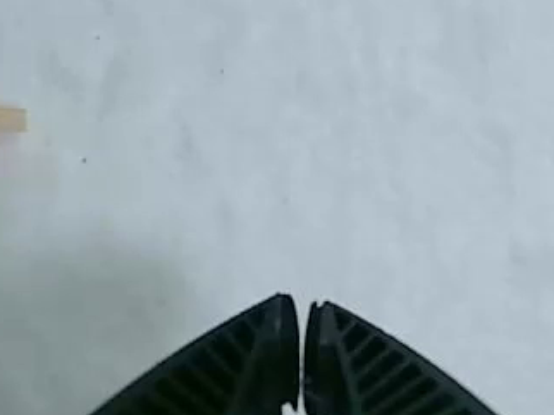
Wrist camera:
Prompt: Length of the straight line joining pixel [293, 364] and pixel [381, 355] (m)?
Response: 0.019

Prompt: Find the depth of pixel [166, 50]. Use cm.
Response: 16.5

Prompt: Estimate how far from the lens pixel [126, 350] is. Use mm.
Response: 151

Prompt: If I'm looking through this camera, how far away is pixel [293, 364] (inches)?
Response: 5.1

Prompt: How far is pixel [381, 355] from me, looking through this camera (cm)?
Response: 11.6

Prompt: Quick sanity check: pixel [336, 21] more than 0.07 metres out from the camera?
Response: yes

